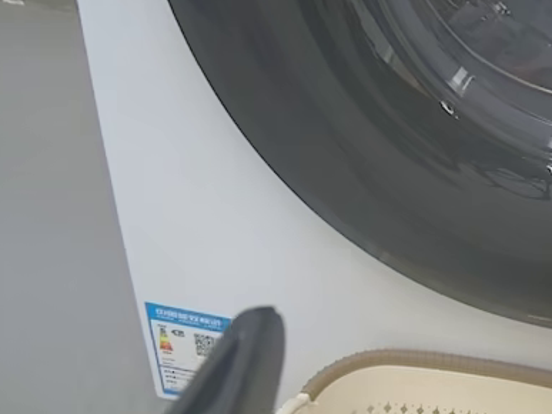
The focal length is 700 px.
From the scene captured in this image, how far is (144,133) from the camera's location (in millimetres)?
436

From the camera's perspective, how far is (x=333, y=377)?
46.0cm

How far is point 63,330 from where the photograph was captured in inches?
26.33

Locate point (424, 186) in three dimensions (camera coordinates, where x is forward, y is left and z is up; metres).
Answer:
(0.366, -0.078, 0.010)

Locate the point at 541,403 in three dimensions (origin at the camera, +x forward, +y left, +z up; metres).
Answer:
(0.459, -0.181, -0.137)

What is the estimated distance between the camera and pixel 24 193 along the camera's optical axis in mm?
782

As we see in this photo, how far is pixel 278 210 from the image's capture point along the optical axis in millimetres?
437

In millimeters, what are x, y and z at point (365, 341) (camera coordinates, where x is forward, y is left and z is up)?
(485, -62, -94)

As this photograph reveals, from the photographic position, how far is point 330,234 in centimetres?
43.7

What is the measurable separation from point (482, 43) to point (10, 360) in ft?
1.577

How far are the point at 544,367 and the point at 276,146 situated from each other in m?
0.241

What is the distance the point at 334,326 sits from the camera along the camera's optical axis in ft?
1.591

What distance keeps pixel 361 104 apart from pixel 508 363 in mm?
221

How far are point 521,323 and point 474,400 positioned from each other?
0.240 feet

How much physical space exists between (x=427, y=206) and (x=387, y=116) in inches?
2.09

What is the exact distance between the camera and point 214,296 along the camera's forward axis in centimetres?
50.1

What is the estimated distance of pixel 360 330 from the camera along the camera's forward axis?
1.574ft

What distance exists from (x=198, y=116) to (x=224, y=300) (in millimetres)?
143
